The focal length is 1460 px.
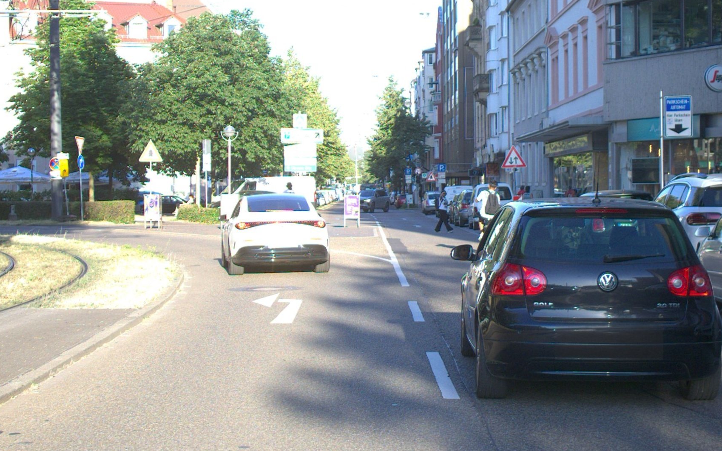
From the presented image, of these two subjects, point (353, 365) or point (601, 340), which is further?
point (353, 365)

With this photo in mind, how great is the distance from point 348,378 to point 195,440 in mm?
3080

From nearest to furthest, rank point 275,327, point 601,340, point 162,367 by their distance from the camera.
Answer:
point 601,340
point 162,367
point 275,327

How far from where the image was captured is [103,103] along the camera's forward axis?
75.3m

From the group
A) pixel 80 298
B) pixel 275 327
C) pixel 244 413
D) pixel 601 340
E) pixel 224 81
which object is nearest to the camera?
pixel 601 340

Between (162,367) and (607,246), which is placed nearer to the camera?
(607,246)

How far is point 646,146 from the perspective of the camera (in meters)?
49.5

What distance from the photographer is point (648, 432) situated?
943cm

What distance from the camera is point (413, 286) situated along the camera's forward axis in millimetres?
22381

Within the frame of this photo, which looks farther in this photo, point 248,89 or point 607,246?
point 248,89

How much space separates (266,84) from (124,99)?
413 inches

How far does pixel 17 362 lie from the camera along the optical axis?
12594 millimetres

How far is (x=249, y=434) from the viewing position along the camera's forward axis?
9.11m

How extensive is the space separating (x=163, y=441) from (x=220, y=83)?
58198mm

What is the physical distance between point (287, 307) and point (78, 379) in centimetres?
711

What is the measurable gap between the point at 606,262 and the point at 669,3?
41.6 meters

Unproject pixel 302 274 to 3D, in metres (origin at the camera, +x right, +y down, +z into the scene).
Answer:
(-1.04, 0.86, 25.75)

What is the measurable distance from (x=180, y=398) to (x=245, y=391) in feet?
1.66

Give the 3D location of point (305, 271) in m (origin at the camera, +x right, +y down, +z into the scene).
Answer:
(-1.02, 0.83, 26.55)

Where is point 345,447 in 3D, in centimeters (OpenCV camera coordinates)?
(-9, 132, 869)

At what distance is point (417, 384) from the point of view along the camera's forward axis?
11.5m

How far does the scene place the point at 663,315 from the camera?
377 inches

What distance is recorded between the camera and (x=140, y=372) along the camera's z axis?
1253cm
